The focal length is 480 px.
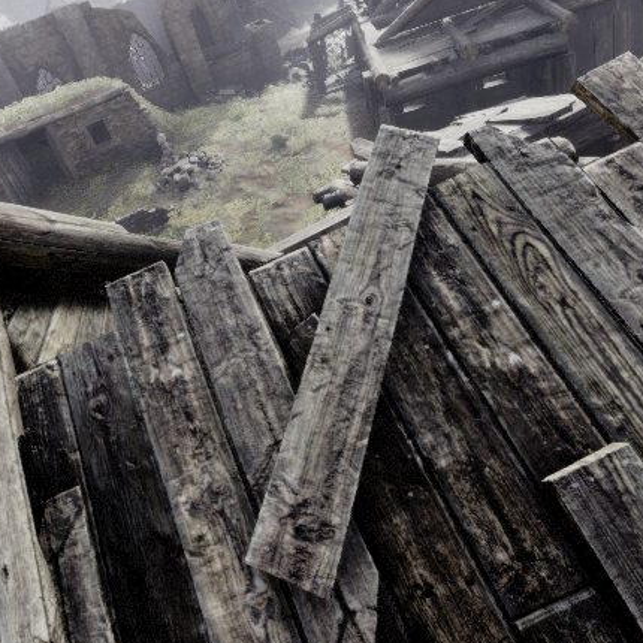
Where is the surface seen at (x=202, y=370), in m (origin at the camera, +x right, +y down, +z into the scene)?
(-0.65, 0.26, 2.56)

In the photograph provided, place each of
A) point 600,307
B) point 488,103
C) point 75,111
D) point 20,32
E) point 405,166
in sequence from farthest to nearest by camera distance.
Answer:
point 20,32 > point 75,111 > point 488,103 > point 405,166 > point 600,307

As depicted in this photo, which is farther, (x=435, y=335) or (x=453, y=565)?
(x=435, y=335)

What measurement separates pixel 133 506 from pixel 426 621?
141 cm

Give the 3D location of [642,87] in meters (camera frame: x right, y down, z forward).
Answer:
(1.91, -1.42, 3.03)

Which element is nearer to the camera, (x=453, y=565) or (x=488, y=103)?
(x=453, y=565)

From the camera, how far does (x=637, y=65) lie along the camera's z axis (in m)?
3.08

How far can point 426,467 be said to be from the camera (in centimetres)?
238

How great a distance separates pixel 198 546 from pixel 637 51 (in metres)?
17.6

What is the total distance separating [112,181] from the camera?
1810 centimetres

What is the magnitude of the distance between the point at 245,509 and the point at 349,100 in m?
22.6

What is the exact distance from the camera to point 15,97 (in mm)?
22344

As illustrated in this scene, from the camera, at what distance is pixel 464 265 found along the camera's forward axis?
2.70m

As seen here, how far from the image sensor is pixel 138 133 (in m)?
18.8

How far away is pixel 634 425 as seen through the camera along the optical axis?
2418 millimetres

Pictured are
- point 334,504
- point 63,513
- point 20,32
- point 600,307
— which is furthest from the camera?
point 20,32

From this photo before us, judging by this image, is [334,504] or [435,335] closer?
[334,504]

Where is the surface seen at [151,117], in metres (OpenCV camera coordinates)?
(-7.54, -9.05, 19.71)

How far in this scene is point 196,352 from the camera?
2596 millimetres

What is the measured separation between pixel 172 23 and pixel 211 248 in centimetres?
2798

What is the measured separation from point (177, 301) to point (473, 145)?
6.65 ft

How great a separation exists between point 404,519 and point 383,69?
12944 millimetres

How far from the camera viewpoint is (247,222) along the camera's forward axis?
15.1m
